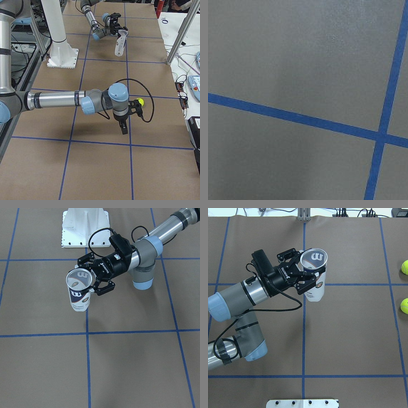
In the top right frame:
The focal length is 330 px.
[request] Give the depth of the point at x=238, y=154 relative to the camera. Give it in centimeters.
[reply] About 36.4cm from the camera.
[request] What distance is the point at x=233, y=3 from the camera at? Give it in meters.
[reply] I'd estimate 0.386m.
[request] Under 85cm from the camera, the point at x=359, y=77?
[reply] yes
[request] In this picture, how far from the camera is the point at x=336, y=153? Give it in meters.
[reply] Its depth is about 0.361m.
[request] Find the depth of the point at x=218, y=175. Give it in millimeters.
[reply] I'd estimate 362mm.
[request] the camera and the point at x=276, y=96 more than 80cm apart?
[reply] no
